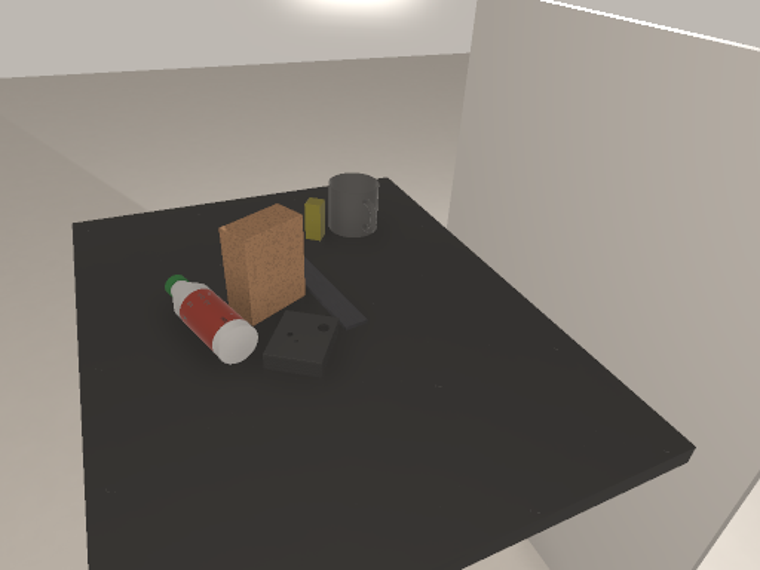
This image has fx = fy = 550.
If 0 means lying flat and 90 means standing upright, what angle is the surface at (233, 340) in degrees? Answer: Approximately 89 deg.
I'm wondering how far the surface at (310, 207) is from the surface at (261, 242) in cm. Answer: Approximately 22.4 centimetres.
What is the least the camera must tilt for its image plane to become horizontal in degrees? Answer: Approximately 56 deg.
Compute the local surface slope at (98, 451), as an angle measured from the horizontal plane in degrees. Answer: Approximately 0 deg.
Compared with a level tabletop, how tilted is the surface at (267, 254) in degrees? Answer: Approximately 90 deg.
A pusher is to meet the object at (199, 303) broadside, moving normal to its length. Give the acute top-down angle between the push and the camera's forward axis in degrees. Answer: Approximately 47 deg.
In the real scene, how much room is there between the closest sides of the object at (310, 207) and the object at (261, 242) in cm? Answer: Approximately 13.3 centimetres.
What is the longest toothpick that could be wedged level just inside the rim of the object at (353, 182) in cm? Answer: Approximately 8.1 centimetres.
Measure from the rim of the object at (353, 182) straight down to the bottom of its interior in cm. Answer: Approximately 7.5 centimetres.
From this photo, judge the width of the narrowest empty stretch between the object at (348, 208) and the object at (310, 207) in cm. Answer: Approximately 1.4 centimetres.
